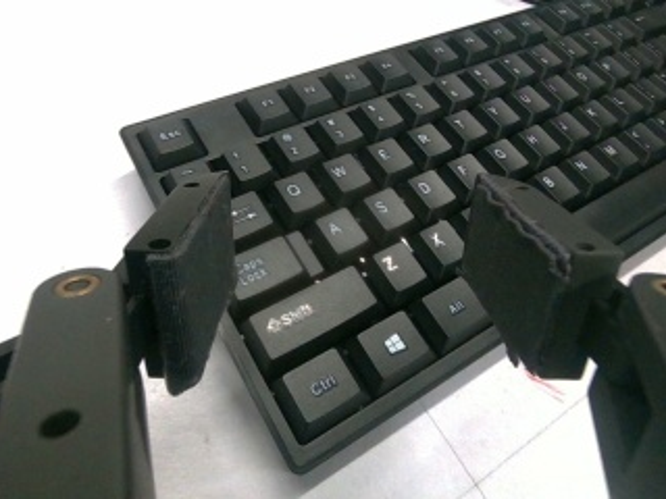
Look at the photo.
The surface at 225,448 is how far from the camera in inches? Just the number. 4.9
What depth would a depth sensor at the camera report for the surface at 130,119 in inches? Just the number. 7.1
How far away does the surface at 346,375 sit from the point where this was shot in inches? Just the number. 4.8
